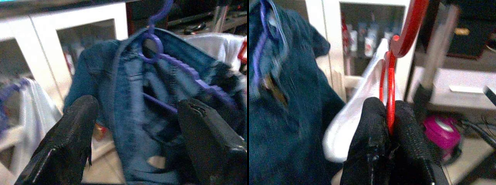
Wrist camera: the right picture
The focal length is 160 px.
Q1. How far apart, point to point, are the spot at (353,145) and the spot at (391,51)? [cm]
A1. ~4.5 cm

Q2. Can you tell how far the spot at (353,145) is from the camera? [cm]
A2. I'd say 6.2 cm.

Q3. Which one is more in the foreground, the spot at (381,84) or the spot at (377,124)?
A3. That's the spot at (377,124).

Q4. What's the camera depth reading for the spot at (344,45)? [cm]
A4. Around 72.9 cm.

